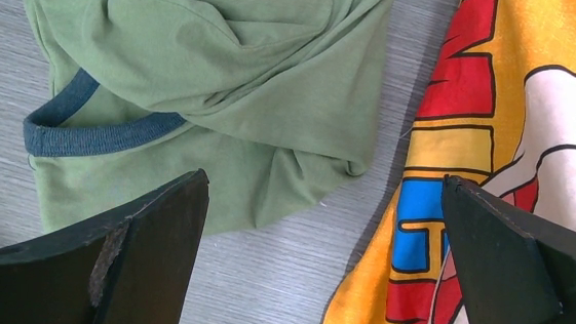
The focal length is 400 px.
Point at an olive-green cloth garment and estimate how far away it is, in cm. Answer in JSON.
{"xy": [210, 23], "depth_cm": 21.0}
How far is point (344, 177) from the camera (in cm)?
25.1
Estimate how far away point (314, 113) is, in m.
0.238
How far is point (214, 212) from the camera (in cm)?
25.0
